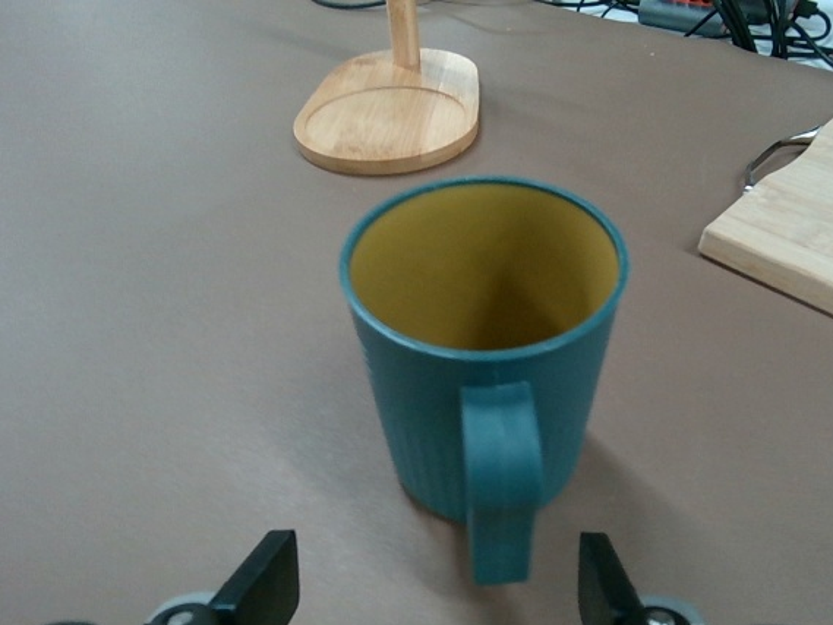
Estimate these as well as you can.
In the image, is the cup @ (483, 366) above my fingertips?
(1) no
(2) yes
2
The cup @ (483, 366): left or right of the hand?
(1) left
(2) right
2
